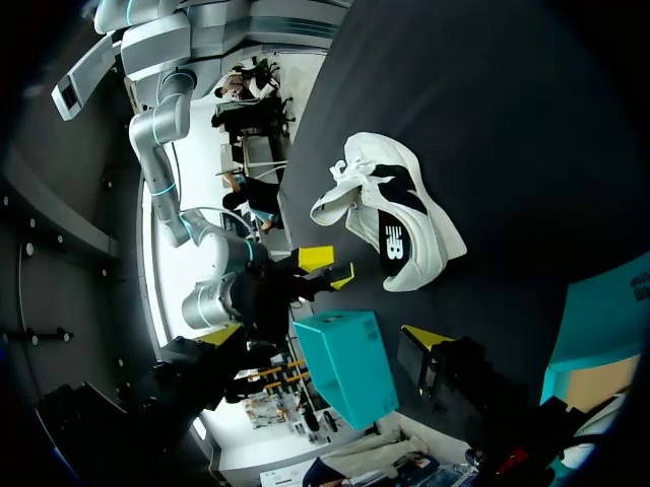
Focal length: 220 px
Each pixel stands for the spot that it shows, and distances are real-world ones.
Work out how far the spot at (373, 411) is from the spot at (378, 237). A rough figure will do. ~45 centimetres
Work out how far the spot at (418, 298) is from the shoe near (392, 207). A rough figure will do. ~20 centimetres
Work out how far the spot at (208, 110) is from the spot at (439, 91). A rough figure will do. ~526 centimetres
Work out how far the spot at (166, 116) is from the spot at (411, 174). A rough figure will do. ~60 centimetres
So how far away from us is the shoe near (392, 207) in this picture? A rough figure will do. ~24 centimetres
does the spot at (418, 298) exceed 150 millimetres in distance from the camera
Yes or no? Yes
